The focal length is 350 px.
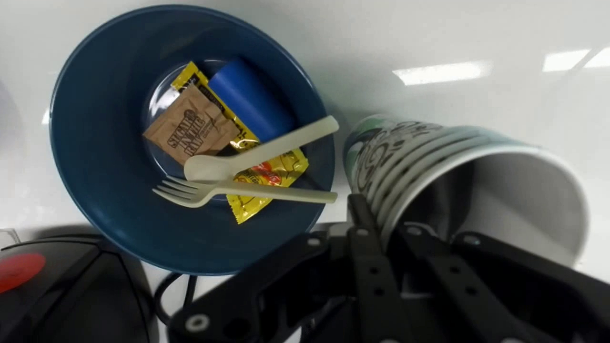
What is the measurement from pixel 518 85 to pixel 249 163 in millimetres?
204

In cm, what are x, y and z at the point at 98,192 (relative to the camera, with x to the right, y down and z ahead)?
(-14.2, 1.3, 23.7)

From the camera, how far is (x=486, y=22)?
24.2 centimetres

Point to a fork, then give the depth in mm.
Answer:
(246, 189), 242 mm

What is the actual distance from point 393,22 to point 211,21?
0.13 metres

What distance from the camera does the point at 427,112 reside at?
0.880 ft

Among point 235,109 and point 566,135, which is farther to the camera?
point 566,135

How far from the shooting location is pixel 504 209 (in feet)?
0.56

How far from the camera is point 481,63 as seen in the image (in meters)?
0.25

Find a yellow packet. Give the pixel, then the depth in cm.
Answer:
(267, 176), 26.7 cm

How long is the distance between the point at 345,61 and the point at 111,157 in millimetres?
183

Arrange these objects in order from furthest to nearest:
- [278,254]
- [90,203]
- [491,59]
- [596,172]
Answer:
[596,172] → [491,59] → [90,203] → [278,254]

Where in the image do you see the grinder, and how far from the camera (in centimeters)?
(81, 286), 25.7 centimeters

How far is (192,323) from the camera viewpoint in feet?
0.28

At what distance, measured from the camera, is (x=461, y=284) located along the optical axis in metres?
0.09

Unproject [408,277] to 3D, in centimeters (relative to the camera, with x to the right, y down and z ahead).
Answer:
(3.2, 3.3, 11.2)

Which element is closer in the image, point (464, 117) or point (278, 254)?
point (278, 254)

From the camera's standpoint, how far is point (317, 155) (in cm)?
23.9

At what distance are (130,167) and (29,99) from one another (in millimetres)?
99

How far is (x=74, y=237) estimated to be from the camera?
30.5 centimetres

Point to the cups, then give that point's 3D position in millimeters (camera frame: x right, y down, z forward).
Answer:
[429,147], at (50, -11, 144)
